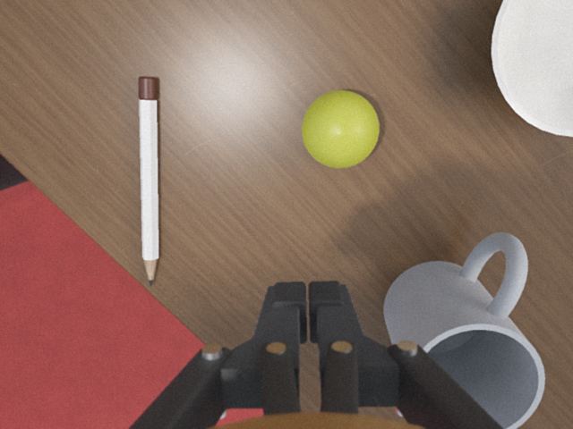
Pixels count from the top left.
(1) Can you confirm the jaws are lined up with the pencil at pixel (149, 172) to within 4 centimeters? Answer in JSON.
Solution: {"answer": false}
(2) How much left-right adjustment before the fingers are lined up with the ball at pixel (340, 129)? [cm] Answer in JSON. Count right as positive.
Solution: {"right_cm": 2}
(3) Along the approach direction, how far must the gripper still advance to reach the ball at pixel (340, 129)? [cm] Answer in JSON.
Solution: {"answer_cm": 12}
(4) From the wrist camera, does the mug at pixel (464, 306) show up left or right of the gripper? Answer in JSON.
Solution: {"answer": "right"}
